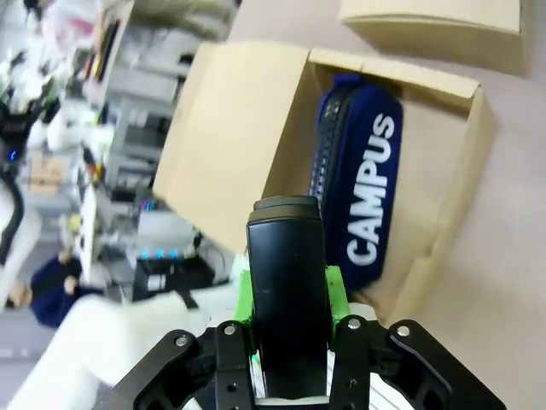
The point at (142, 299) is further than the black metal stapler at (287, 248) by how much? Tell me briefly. It's 1.715 m farther away.
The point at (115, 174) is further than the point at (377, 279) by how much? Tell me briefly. It's 1.398 m farther away.
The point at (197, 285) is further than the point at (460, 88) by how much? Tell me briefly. It's 1.842 m farther away.
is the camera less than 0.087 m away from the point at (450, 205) No
